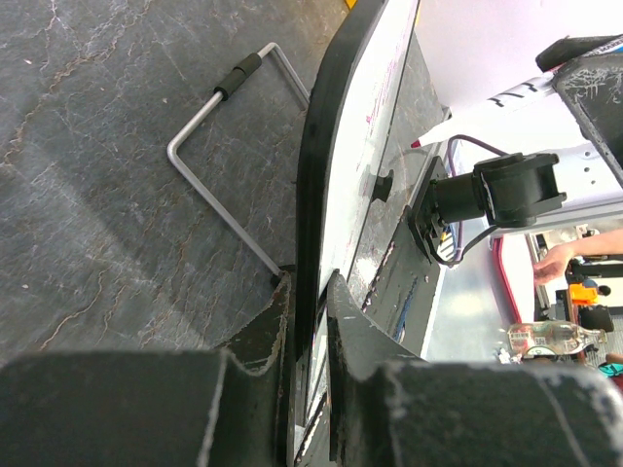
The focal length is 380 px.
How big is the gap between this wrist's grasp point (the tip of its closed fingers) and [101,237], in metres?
0.10

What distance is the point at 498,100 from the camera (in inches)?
6.94

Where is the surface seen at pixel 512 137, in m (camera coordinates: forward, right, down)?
(0.755, 0.388, -0.193)

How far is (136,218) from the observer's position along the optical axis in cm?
18.2

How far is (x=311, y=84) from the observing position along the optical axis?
1.110 ft

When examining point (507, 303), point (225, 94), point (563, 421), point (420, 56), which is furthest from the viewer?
point (507, 303)

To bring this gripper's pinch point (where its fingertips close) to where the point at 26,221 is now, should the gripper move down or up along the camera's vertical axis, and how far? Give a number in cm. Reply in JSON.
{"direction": "up", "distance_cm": 2.5}

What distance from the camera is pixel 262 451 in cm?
6.2

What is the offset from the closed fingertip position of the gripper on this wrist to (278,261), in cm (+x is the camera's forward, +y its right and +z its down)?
(11.2, -2.4, -0.1)

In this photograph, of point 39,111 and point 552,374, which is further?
point 39,111

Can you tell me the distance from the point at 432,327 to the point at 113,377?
0.47 m

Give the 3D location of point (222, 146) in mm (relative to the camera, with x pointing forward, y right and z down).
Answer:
(236, -59, -55)

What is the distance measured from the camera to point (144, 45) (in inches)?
7.99

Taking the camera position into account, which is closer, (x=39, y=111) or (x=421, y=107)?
(x=39, y=111)

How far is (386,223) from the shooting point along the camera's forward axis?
419 mm

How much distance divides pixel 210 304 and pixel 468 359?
0.48 metres

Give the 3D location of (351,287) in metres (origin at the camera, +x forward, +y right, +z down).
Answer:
(0.333, 0.030, 0.046)

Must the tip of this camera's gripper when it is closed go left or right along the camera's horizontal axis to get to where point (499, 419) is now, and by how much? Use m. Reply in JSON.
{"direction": "right", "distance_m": 0.017}

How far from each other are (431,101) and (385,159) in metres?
0.29

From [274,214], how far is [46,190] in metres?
0.14

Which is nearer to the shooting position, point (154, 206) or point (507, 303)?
point (154, 206)

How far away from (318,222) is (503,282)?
87.9cm

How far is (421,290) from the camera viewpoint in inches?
17.94

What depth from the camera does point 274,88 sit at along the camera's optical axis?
0.29 metres

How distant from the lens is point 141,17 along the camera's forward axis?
204 mm

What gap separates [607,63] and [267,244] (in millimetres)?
198

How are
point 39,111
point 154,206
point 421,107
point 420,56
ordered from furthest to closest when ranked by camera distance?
point 420,56
point 421,107
point 154,206
point 39,111
